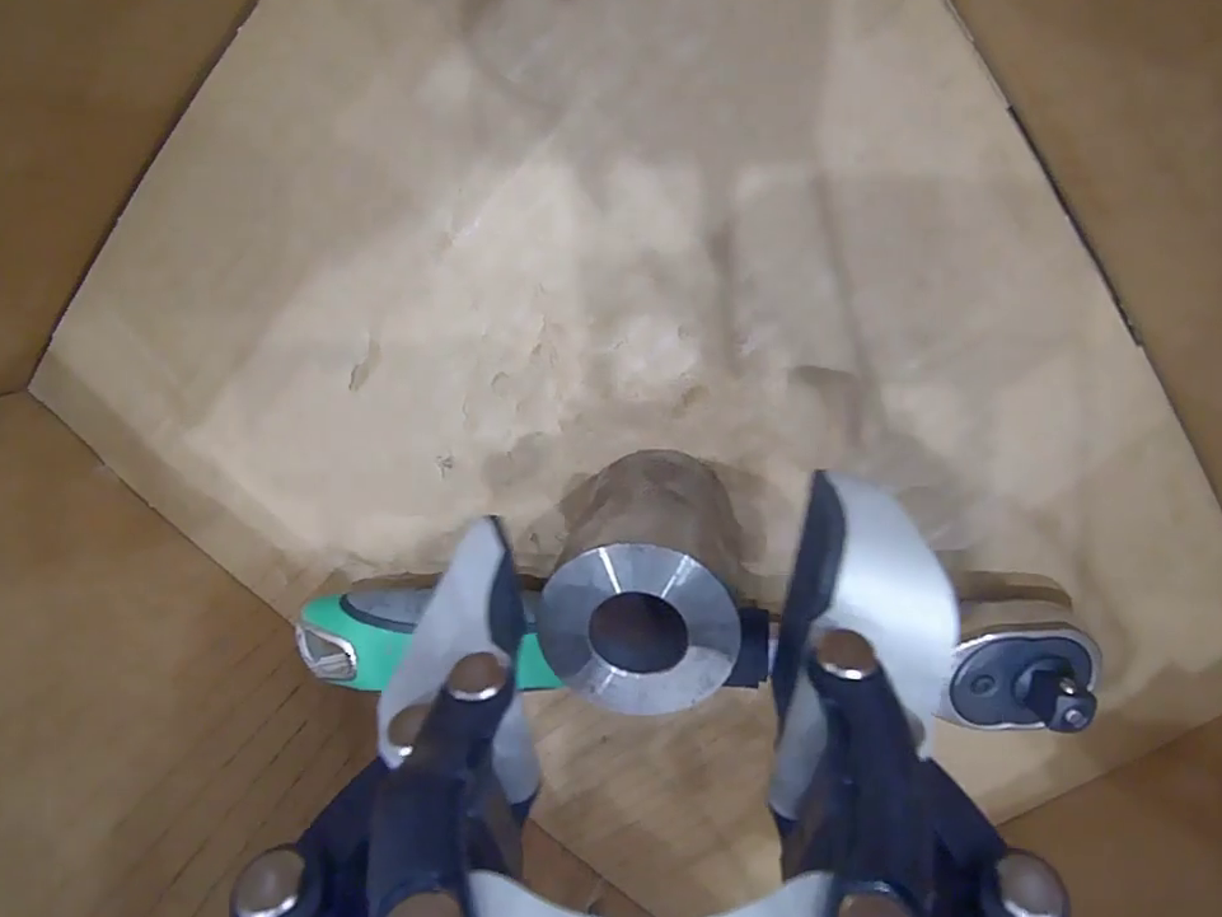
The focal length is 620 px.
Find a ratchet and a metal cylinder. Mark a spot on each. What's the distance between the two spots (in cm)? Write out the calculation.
Ratchet: pixel (1022, 683), depth ~ 15.0 cm
Metal cylinder: pixel (640, 636), depth ~ 10.9 cm
Difference across the image ~ 9.5 cm
Depth difference = 15.0 - 10.9 = 4.1 cm
Straight-line distance = sqrt(difference across the image**2 + depth difference**2) = sqrt(9.5**2 + 4.1**2) = 10.3 cm
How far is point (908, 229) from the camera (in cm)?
12.6
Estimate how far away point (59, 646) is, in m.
0.135
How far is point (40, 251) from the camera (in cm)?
13.1
